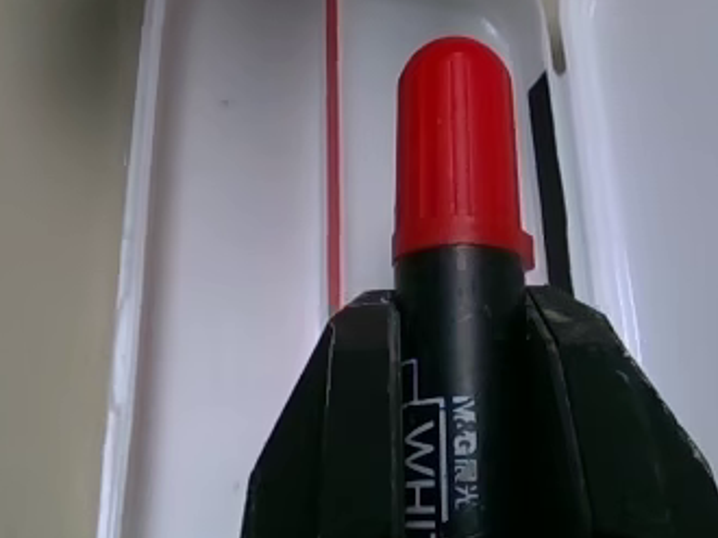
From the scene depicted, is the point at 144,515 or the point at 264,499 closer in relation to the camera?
the point at 264,499

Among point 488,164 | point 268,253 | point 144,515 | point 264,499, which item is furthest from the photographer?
point 268,253

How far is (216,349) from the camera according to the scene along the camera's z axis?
158mm

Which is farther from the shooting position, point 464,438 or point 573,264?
point 573,264

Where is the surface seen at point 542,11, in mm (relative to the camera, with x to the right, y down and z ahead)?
(43, -59, 196)

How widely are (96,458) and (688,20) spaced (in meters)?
0.142

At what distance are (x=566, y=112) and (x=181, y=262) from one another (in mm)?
89

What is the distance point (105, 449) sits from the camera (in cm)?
15.0

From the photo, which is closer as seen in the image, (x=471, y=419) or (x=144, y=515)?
(x=471, y=419)

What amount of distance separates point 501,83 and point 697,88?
0.062 meters

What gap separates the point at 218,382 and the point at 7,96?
2.77 inches

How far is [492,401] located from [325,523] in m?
0.031

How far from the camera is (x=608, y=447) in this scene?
84 millimetres

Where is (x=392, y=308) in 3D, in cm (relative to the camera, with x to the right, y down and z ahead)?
(0.4, 0.5, 10.8)

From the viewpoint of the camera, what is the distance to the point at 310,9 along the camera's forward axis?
18.7 cm

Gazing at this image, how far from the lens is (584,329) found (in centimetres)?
10.2

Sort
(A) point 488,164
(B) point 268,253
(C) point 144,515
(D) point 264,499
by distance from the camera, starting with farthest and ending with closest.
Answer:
(B) point 268,253 → (C) point 144,515 → (A) point 488,164 → (D) point 264,499

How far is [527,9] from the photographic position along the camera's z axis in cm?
19.6

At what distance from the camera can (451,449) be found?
0.100 metres

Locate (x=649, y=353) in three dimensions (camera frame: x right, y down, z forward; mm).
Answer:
(56, 16, 163)

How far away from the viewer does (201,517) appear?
147mm

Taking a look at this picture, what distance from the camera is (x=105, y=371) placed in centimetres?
15.6
